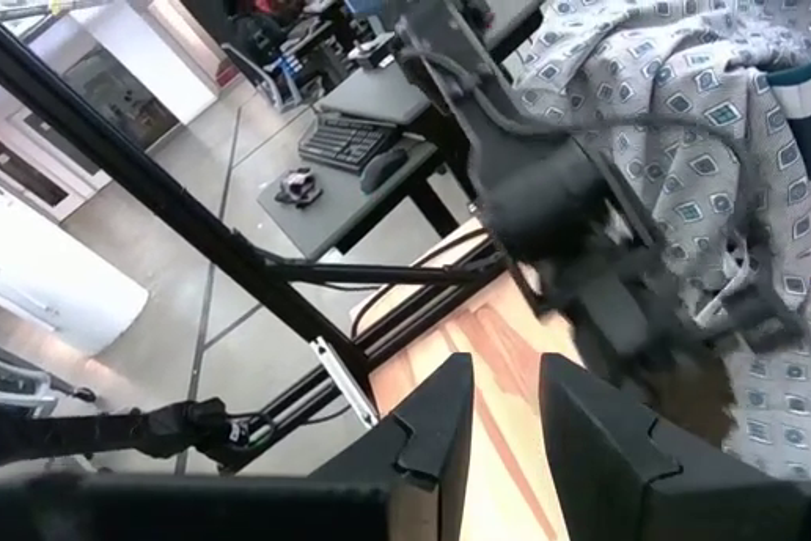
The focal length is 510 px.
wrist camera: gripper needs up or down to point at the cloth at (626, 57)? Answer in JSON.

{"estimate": "up"}

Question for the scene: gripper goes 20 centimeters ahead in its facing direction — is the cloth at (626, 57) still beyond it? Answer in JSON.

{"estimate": true}

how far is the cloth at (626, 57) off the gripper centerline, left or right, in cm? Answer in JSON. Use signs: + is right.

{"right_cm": 13}

